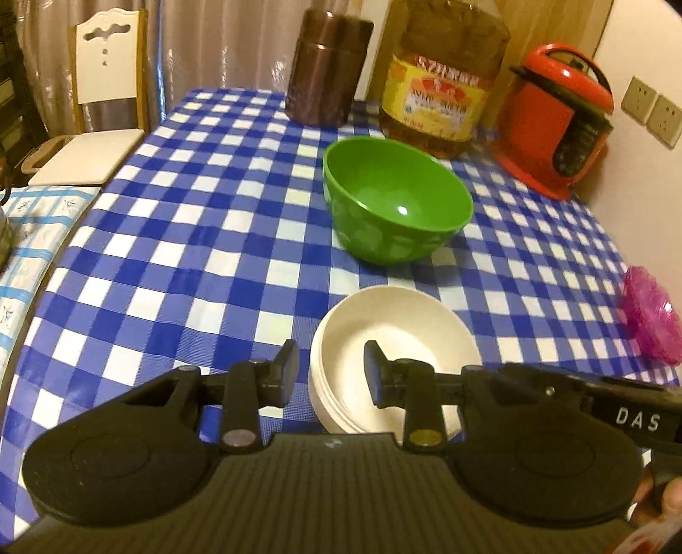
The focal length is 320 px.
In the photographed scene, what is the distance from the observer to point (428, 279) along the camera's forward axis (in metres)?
0.31

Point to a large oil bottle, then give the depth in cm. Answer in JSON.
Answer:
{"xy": [443, 81], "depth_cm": 38.7}

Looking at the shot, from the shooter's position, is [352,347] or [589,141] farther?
[589,141]

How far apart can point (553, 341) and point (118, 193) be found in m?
0.52

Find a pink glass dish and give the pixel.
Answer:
(652, 313)

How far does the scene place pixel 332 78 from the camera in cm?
43.7

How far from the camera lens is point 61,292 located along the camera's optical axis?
21.1cm

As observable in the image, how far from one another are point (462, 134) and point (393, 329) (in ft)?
1.22

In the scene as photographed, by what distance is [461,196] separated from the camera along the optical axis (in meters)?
0.30

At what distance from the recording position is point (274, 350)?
0.23 metres

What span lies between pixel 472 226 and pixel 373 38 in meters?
0.42

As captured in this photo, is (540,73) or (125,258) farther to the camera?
(540,73)

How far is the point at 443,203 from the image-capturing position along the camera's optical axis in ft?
1.06

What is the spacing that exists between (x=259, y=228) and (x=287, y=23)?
1292mm

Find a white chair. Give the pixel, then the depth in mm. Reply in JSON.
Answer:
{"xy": [102, 98], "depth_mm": 932}

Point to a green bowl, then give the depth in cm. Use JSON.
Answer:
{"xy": [397, 205], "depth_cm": 35.9}

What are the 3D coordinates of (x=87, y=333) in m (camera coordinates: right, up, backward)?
(-0.199, -0.051, -0.198)

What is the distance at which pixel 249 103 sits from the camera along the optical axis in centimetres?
51.7

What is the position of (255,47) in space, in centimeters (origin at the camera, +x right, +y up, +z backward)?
(-35.5, 100.3, -115.3)

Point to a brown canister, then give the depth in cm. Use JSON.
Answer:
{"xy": [326, 68], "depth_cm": 42.2}

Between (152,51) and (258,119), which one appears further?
(152,51)

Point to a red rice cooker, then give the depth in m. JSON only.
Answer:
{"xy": [559, 119], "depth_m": 0.398}

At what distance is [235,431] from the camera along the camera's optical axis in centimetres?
6.3
